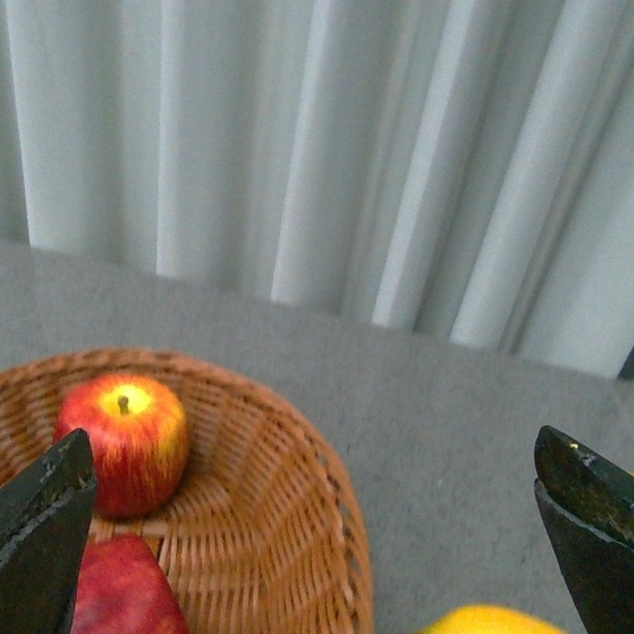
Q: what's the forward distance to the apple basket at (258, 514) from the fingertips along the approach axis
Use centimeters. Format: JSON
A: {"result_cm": 12.2}
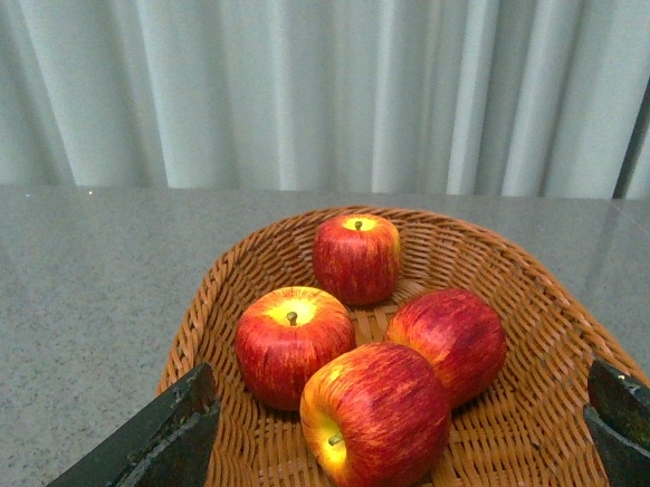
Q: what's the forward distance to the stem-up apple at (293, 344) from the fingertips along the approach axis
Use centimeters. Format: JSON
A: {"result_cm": 10.8}
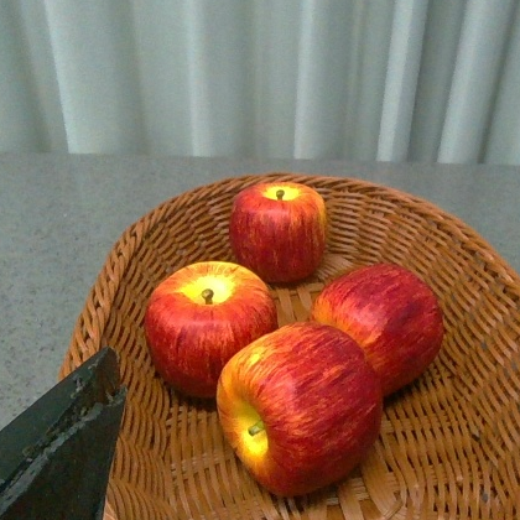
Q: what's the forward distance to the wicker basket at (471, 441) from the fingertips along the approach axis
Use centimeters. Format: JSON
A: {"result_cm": 9.0}
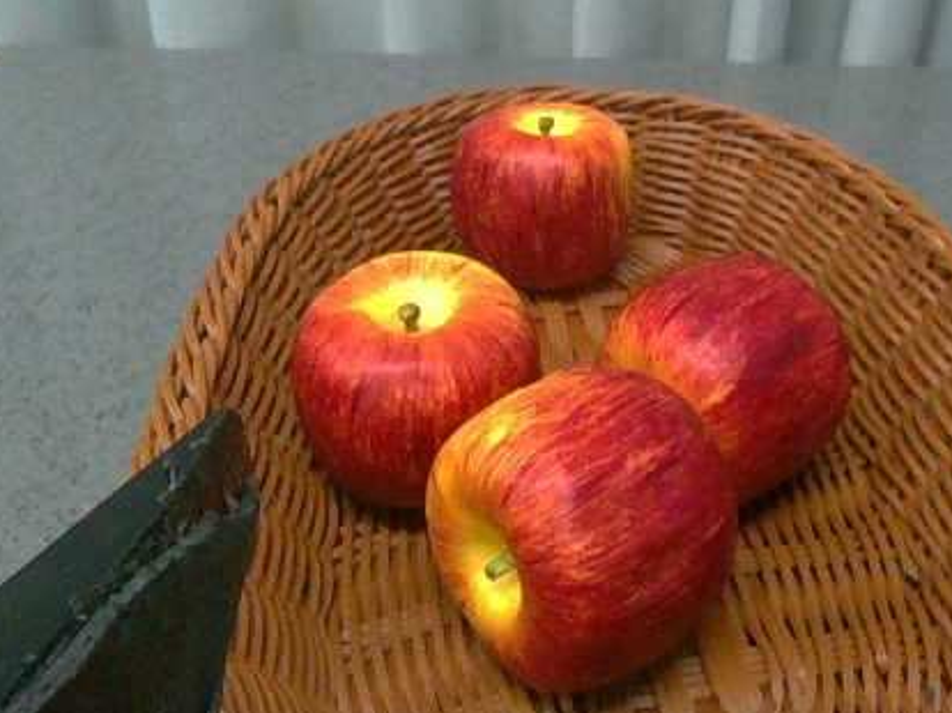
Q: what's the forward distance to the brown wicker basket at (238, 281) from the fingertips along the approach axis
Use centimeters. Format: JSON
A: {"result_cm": 15.5}
